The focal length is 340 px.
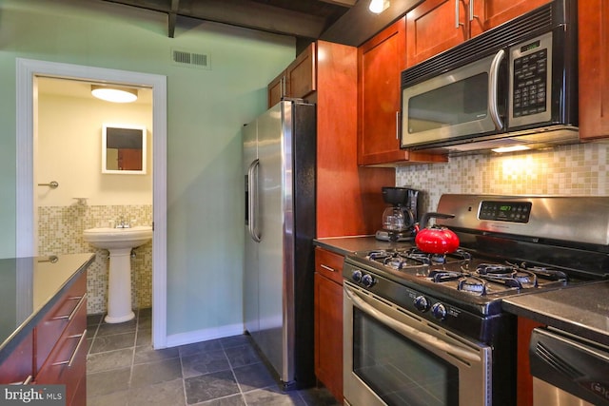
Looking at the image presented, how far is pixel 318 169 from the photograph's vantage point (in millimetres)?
2115

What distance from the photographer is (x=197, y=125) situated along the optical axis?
278cm

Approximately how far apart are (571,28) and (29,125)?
2.98 m

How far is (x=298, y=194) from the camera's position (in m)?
2.07

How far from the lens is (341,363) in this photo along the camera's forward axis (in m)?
1.81

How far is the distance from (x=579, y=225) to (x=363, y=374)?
105cm

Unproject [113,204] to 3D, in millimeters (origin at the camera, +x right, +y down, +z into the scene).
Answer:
(-1921, 19, 3457)

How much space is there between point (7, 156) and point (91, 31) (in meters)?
1.04

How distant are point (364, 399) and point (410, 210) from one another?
1.10 m

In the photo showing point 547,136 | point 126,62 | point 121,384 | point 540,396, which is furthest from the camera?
point 126,62

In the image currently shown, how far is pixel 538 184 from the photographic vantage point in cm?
152

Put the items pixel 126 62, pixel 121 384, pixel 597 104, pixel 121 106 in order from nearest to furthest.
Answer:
pixel 597 104 < pixel 121 384 < pixel 126 62 < pixel 121 106

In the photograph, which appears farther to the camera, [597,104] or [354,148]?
[354,148]

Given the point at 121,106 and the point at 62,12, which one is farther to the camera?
the point at 121,106

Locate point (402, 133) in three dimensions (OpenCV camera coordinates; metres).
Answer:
(0.52, -0.37, 1.81)

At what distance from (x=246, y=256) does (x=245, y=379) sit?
36.1 inches

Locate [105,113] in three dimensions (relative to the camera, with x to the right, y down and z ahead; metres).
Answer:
(-1.99, -0.89, 3.43)

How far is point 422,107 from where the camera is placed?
1694 mm

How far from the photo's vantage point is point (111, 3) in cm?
252

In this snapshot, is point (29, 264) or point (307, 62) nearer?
point (29, 264)

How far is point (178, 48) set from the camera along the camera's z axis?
106 inches

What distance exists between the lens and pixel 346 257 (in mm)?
1689

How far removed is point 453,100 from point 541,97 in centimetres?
40
